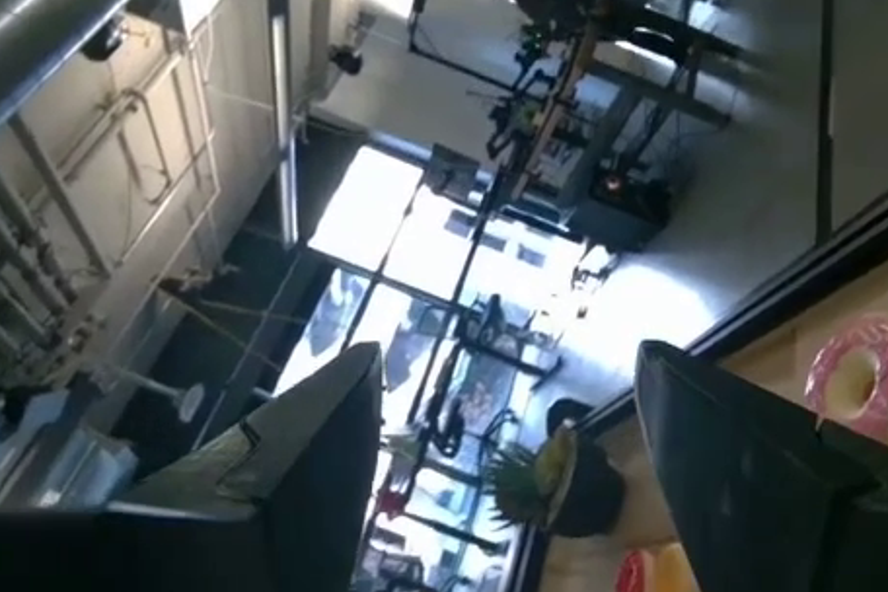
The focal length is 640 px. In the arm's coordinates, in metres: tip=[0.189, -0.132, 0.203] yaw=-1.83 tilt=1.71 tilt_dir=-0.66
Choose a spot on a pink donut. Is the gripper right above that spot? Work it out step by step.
Pink donut: at (873, 384)
Going straight down, the gripper lands: right of the picture
Gap right in the picture ≈ 0.045 m (as if seen from straight overhead; perspective puts the point's pixel left of the landing spot)
Gap up in the picture ≈ 0.208 m
Picture right, in the arm's axes = (cos(yaw), sin(yaw)) = (cos(-1.83), sin(-1.83)) = (-0.256, -0.967)
Picture up, in the arm's axes = (-sin(yaw), cos(yaw)) = (0.967, -0.256)
Move = gap right × picture right + gap up × picture up = 0.045 × (-0.256, -0.967) + 0.208 × (0.967, -0.256) = (0.190, -0.097) m
Goal = tip + move = (0.189, -0.132) + (0.190, -0.097) = (0.379, -0.229) m
Length of the move = √(0.190² + (-0.097)²) = 0.213 m
Lined up (within 0.02 m)? 0.213 ≥ 0.02, so no
